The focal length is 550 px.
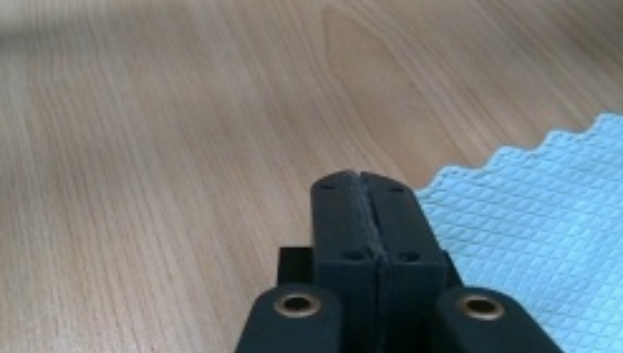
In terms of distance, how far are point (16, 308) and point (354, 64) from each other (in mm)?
121

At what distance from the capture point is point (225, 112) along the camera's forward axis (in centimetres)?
16.7

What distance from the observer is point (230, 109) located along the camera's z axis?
0.168m

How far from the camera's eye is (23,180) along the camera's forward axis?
14.9 cm

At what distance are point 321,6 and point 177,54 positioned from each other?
5.5 cm

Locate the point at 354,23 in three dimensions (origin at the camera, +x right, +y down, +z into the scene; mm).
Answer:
(15, -54, 195)

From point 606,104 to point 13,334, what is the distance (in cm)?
18.1

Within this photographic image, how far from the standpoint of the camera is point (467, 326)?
0.067 metres

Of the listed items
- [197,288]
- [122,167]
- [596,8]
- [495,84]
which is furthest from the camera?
[596,8]

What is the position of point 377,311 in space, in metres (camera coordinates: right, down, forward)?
(0.010, 0.020, 0.079)

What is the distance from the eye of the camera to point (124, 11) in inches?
7.65

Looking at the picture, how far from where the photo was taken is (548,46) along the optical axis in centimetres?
19.3

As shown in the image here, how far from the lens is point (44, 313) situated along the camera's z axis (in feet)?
0.415

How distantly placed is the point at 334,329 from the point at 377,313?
15mm

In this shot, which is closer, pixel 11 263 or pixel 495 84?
pixel 11 263

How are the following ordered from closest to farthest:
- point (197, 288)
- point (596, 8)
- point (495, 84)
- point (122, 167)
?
point (197, 288) → point (122, 167) → point (495, 84) → point (596, 8)

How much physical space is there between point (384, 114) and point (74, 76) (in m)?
0.098

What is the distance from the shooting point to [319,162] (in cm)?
15.7

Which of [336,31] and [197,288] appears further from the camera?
[336,31]

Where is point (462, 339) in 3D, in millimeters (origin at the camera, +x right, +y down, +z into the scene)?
(18, 20, 65)

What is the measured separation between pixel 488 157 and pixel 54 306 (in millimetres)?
122

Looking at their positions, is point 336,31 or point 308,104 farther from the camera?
point 336,31

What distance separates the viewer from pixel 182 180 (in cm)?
15.1
